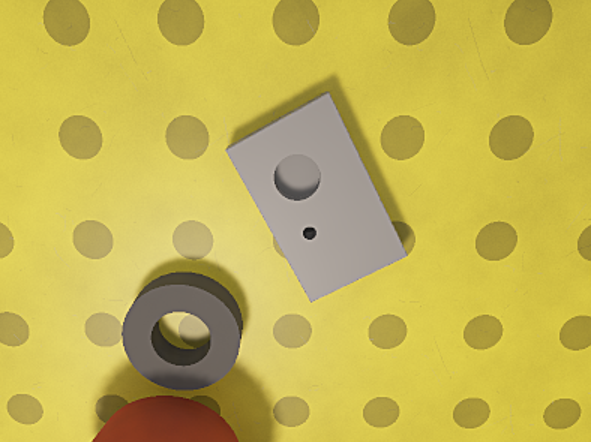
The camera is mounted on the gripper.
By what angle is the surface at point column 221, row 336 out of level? 0 deg
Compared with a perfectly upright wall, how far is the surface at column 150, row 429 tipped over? 5 deg
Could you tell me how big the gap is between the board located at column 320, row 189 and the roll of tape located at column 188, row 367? 3.8 cm
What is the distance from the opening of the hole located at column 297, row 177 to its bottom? 0.8 cm
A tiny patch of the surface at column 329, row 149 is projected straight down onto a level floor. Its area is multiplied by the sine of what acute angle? 90 deg
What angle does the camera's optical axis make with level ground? 75 deg
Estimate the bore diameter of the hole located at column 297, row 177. 2.3 cm
